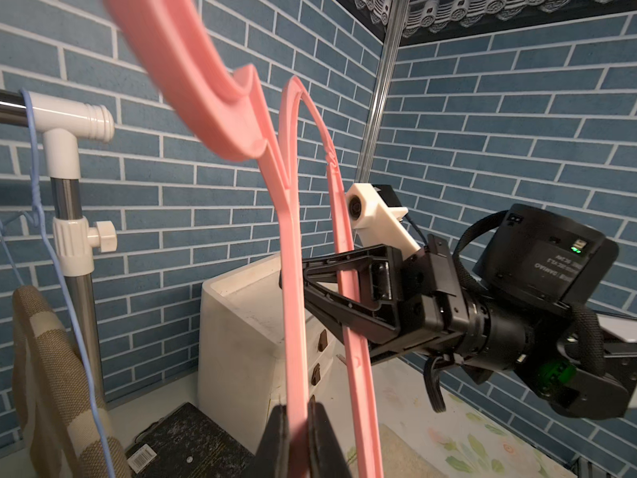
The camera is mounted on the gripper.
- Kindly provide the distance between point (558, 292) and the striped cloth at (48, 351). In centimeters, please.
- About 44.1cm.
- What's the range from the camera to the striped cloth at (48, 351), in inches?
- About 9.7in.
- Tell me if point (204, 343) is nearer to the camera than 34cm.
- No.
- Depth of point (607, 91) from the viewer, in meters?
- About 0.589m.
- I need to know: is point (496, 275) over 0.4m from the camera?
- No.
